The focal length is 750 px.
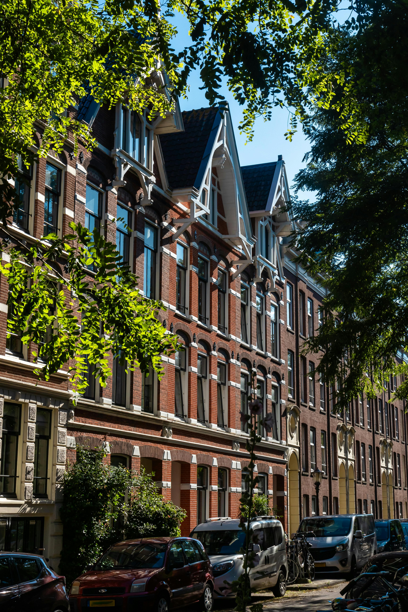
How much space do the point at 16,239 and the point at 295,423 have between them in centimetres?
2697

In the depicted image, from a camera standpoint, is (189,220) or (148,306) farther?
(189,220)

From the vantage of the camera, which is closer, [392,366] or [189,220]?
[392,366]

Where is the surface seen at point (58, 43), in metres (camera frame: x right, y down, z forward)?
(-2.59, -4.68, 13.42)

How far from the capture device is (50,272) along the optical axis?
18.8 meters

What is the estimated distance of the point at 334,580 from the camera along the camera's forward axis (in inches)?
915

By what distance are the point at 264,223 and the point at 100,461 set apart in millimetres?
18440

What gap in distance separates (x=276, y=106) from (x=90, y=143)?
17.3 ft

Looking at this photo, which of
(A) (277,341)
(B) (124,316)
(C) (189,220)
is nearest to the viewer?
(B) (124,316)

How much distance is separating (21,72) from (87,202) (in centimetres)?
934

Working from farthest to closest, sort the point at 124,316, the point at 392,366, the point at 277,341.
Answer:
the point at 277,341, the point at 392,366, the point at 124,316

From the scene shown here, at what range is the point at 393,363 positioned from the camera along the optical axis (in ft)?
73.9

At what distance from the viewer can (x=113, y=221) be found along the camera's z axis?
13.9m

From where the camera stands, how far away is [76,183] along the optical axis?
2120 cm

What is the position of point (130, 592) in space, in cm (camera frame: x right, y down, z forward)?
(-132, 513, 1349)

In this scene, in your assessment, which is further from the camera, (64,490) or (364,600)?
(64,490)

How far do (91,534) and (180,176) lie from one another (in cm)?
1388

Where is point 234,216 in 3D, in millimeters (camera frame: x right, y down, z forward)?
(1286, -3706, 31250)

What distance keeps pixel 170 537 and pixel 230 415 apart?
15.2 metres

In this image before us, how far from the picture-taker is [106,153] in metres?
22.9

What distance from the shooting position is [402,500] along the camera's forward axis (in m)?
63.0

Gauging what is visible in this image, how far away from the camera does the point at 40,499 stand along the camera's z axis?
724 inches

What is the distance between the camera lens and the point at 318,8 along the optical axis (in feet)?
34.2
